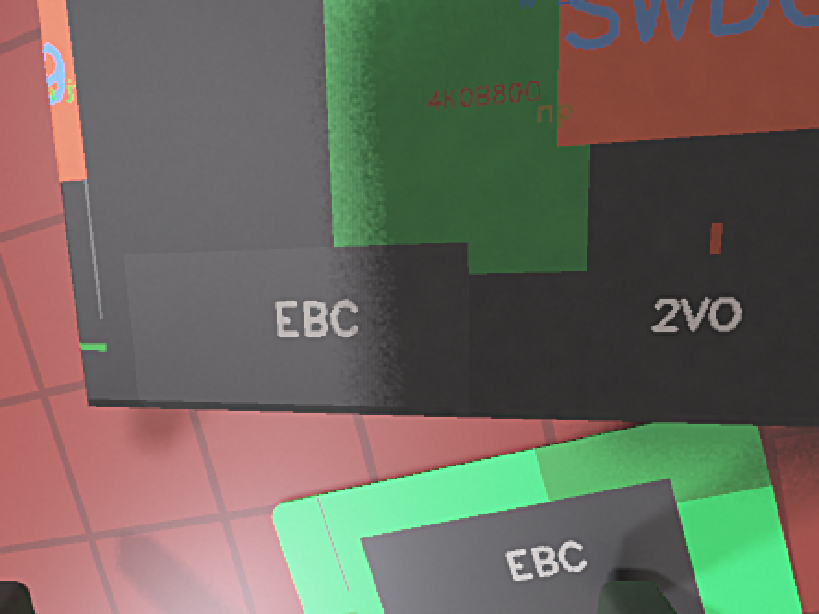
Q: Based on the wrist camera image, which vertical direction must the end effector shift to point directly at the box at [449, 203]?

up

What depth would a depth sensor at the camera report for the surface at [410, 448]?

about 4 inches

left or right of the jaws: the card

right

